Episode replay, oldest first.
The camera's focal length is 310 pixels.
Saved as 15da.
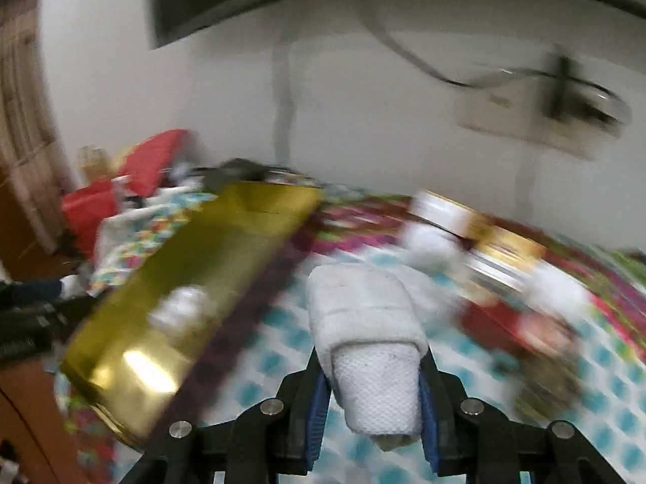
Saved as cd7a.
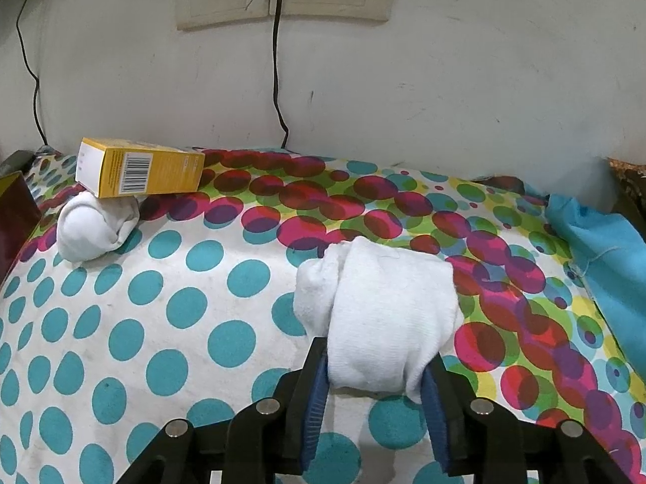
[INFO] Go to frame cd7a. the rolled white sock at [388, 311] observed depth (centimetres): 11
